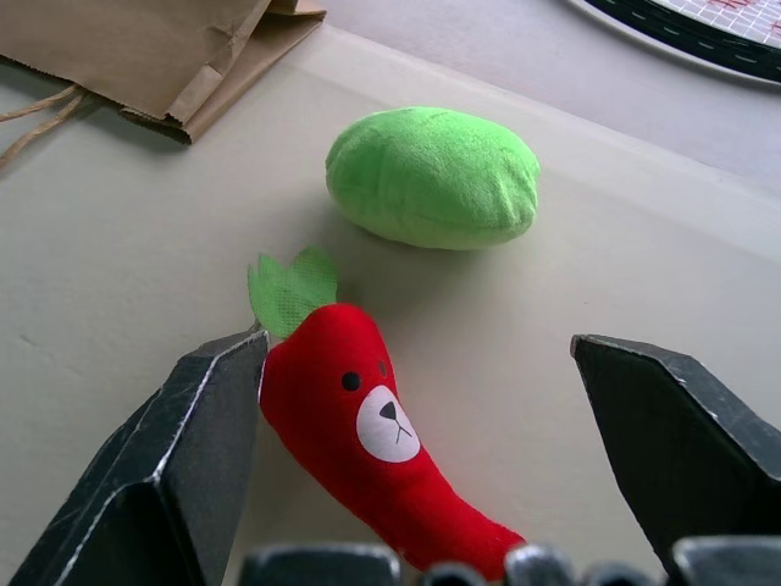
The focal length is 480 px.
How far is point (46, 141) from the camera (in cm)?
23.0
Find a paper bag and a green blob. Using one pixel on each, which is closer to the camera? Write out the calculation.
Paper bag: pixel (175, 60), depth ≈ 25.1 cm
Green blob: pixel (430, 177), depth ≈ 18.5 cm
Compare the depths: 18.5 < 25.1
Closer: green blob
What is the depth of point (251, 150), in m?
0.242
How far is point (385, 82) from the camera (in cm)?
28.6
